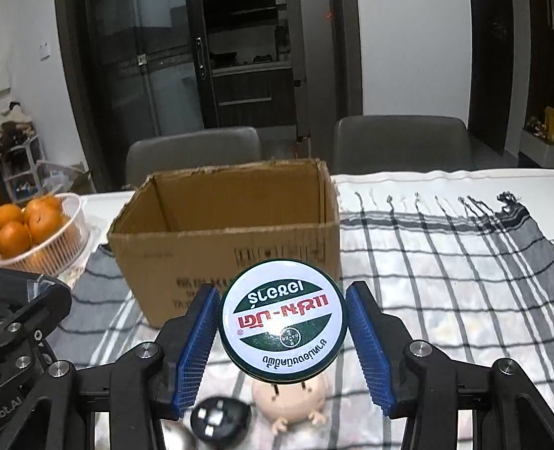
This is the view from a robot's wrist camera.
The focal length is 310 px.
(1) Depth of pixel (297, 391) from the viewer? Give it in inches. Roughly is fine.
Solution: Approximately 10 inches
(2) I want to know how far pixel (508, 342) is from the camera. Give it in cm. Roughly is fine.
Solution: Approximately 28 centimeters
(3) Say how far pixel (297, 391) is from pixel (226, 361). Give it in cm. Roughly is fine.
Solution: Approximately 10 centimeters
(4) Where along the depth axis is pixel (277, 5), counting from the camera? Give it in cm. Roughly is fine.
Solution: Approximately 279 centimeters
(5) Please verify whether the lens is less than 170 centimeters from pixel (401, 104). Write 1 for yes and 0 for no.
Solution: 1
